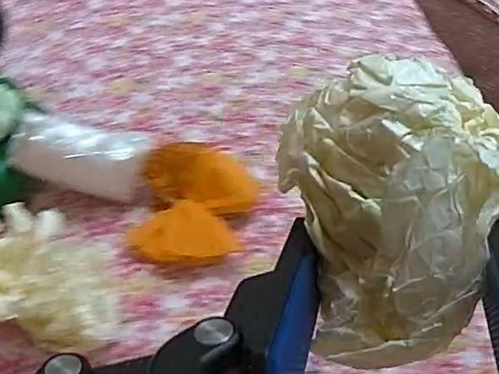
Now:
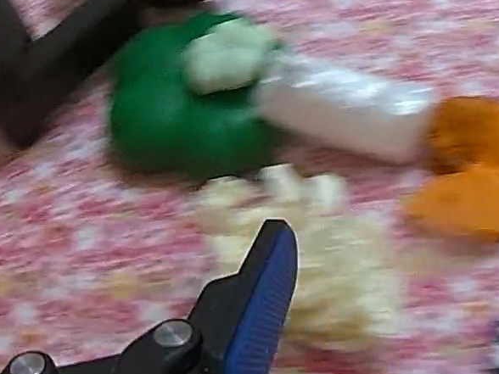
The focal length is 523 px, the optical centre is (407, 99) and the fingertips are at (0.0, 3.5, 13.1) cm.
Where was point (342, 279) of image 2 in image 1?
[62, 293]
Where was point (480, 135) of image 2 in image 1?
[187, 175]
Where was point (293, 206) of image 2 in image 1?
[26, 235]
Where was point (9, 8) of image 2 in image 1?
out of view
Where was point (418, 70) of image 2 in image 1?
[151, 122]
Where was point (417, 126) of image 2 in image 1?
[133, 170]
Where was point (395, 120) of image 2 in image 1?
[115, 165]
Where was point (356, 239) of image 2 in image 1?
[71, 261]
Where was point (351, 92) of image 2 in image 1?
[76, 142]
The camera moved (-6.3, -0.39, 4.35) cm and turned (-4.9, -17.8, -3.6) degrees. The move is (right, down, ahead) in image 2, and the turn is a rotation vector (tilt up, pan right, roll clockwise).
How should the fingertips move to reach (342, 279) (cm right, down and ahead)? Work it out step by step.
Same point in image 1: (62, 293)
Lens distortion: too large to triangulate
Depth by eye ~ 16.1 cm
Right of the camera ~ -2.1 cm
Down from the camera ~ 5.8 cm
From the fingertips = (right, down, depth) - fingertips = (-2.1, 5.8, 16.1) - (0.0, 3.5, 13.1) = (-2.1, 2.3, 3.0) cm
Would the fingertips close on that exact spot? no
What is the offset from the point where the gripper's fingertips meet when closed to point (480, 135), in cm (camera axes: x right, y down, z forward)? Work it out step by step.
Same point in image 1: (187, 175)
Lens distortion: too large to triangulate
Depth by eye ~ 22.3 cm
Right of the camera = (x - centre x) * depth / focal length = (480 - 407) * 22.3 / 523 = 3.1 cm
Down from the camera = (y - centre y) * depth / focal length = (135 - 99) * 22.3 / 523 = 1.5 cm
From the fingertips = (right, down, depth) - fingertips = (3.1, 1.5, 22.3) - (0.0, 3.5, 13.1) = (3.1, -2.0, 9.2) cm
Would the fingertips close on that exact spot? no
